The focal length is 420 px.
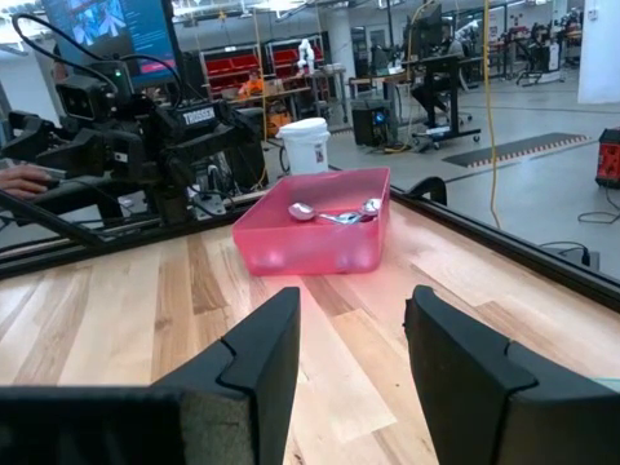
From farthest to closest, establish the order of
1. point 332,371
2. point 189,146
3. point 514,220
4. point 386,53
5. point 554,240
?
point 386,53 → point 514,220 → point 554,240 → point 189,146 → point 332,371

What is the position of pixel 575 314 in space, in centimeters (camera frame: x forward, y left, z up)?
(34.5, -22.2, -6.9)

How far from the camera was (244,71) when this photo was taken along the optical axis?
4.324 meters

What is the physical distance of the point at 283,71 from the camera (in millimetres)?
4409

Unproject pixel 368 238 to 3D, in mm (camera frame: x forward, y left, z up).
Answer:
(454, -64, -6)

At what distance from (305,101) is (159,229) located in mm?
4112

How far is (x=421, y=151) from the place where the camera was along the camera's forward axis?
4082 mm

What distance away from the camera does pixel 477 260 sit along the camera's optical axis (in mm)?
451

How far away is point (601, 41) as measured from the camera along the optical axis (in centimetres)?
381.1

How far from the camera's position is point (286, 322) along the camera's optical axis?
82 millimetres

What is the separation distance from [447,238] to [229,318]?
27.8 centimetres

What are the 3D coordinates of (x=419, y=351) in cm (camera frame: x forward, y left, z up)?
(9.1, -2.4, -2.6)

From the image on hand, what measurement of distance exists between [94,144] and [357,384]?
1.421 ft

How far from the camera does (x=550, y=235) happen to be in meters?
2.222

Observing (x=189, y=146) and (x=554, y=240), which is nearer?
(x=189, y=146)

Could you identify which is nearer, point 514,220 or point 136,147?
point 136,147

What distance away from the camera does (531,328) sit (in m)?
0.337

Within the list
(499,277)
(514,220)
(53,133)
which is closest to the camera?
(499,277)

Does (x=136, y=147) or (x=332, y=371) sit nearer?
(x=332, y=371)

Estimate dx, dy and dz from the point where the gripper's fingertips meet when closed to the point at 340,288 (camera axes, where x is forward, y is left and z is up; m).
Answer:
(0.330, -0.021, -0.040)

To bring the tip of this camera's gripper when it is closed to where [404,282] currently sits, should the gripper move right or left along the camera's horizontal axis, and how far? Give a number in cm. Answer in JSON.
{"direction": "right", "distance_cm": 8.7}

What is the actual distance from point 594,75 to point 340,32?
8.302ft

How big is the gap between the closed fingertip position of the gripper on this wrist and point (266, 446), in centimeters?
4.7

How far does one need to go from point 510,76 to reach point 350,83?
83.53 inches

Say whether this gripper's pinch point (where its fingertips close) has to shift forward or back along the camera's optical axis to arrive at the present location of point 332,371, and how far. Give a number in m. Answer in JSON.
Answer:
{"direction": "forward", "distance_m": 0.218}

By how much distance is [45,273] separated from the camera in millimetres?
599

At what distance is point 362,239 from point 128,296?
28.0 centimetres
